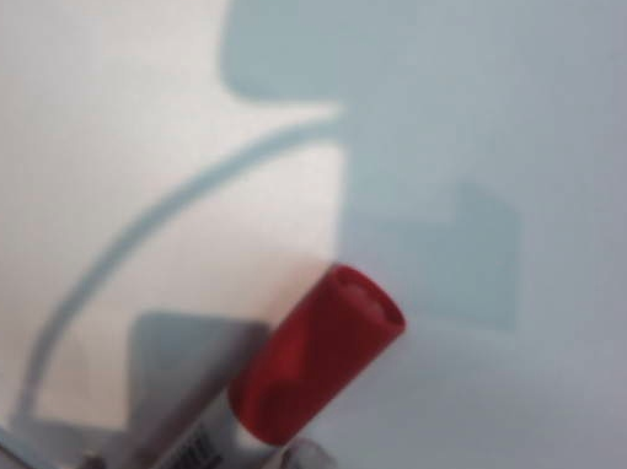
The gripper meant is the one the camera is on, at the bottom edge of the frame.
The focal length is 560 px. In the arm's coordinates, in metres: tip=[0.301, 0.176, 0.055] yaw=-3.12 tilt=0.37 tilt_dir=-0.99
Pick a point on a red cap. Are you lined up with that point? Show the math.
Red cap: at (347, 321)
Where the gripper would land: (202, 442)
Offset right in the picture ~ 0.024 m
Offset up in the picture ~ 0.024 m
Picture right, in the arm's axes = (cos(yaw), sin(yaw)) = (cos(-3.12), sin(-3.12)) = (-1.000, -0.022)
Picture up, in the arm's axes = (-sin(yaw), cos(yaw)) = (0.022, -1.000)
Move = offset right * picture right + offset up * picture up = 0.024 * (-1.000, -0.022) + 0.024 * (0.022, -1.000) = (-0.023, -0.025) m
Target = tip + move = (0.301, 0.176) + (-0.023, -0.025) = (0.278, 0.151) m
Distance to move = sqrt((-0.023)**2 + (-0.025)**2) = 0.034 m
Lined up (within 0.02 m)? 0.034 >= 0.02, so no
